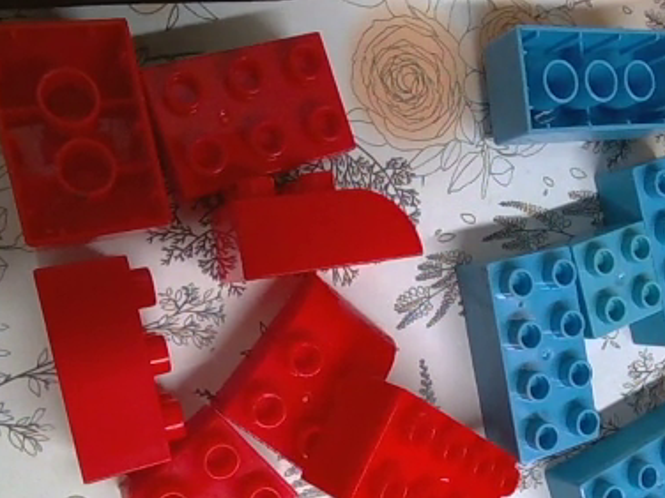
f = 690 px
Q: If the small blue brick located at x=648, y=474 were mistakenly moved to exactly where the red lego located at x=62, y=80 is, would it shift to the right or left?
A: left
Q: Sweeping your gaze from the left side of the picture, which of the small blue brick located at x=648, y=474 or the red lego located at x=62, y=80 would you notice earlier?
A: the red lego
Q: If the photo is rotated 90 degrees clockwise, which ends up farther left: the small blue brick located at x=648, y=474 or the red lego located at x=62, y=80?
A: the small blue brick
